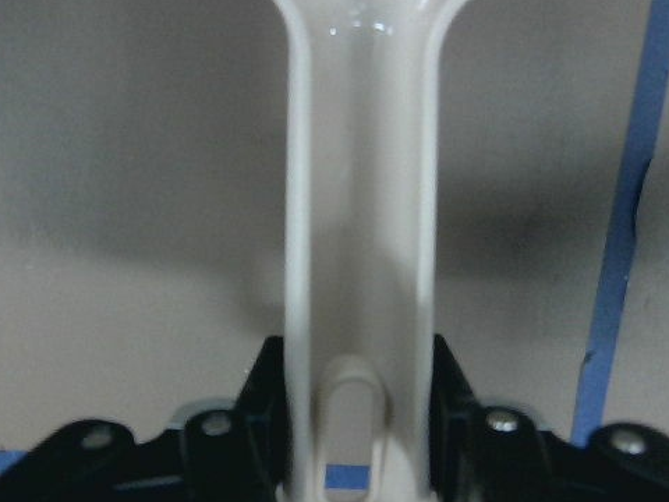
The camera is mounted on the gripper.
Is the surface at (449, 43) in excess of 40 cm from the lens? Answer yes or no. no
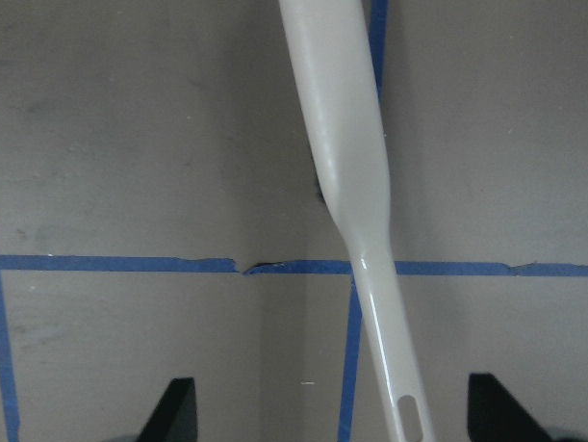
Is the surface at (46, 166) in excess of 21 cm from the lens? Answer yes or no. yes
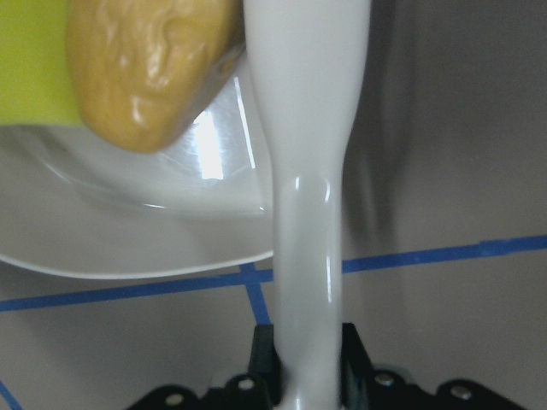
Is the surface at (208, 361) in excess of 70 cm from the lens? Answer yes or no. no
